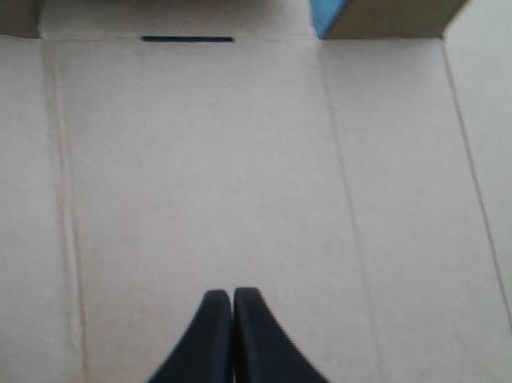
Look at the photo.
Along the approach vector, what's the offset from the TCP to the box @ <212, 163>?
7.4 in.
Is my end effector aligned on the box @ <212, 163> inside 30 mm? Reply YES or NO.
YES.
